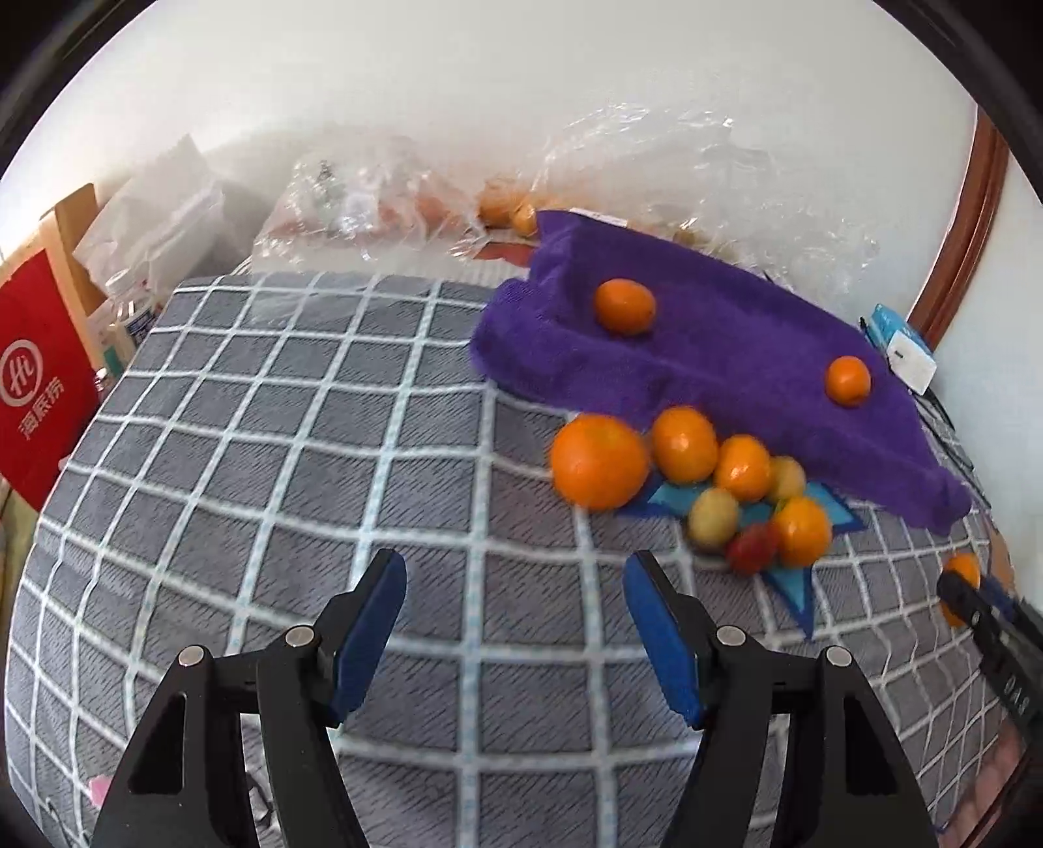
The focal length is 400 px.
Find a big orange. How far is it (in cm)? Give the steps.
Position in the image: (599, 460)
Edge pixels: (552, 445), (645, 479)
Apparent size = sqrt((645 - 552)^2 + (479 - 445)^2) = 99 px
Real size ≈ 4.0 cm
Distance from the camera = focal length * real size / apparent size = 400 * 4.0 / 99 = 16.2 cm
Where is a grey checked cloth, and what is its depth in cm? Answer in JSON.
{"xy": [248, 466], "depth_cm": 15.0}
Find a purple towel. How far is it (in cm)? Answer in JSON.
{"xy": [733, 346], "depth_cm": 26.3}
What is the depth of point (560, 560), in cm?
14.6
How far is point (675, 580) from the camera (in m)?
0.143
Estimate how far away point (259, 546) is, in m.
0.129
